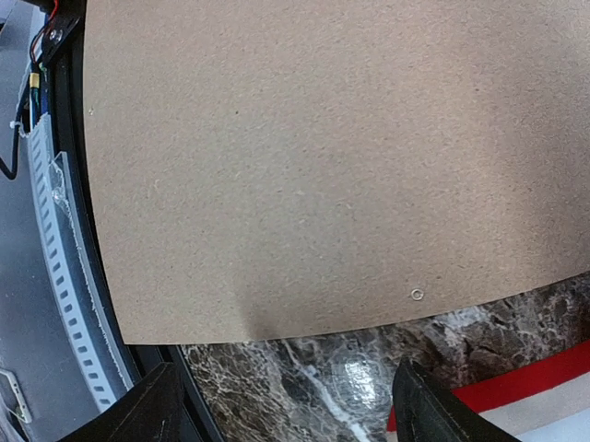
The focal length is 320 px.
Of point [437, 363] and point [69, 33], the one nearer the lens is point [437, 363].
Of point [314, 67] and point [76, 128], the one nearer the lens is point [314, 67].
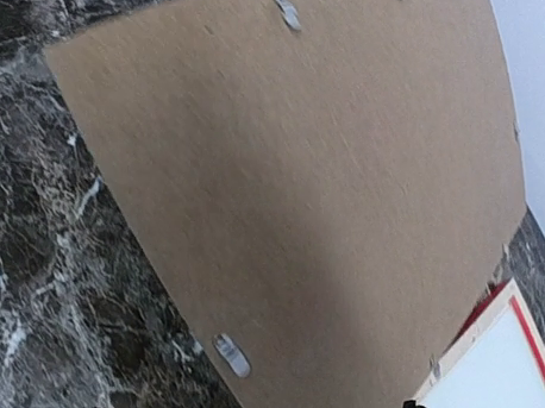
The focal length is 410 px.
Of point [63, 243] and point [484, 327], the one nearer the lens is point [63, 243].
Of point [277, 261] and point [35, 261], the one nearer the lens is point [277, 261].
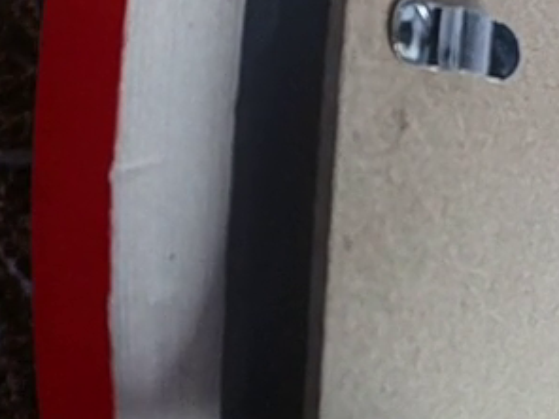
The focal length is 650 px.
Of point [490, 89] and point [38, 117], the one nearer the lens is point [38, 117].
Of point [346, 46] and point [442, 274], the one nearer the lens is point [346, 46].
